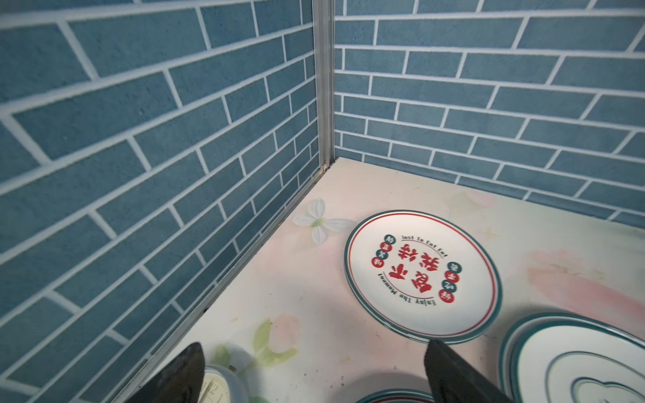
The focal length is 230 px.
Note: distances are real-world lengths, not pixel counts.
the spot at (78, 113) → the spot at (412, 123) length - 512 mm
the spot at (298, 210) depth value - 452 mm
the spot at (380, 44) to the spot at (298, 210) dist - 333 mm
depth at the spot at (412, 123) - 480 mm
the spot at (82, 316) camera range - 231 mm
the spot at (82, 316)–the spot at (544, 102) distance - 678 mm
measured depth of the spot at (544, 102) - 363 mm
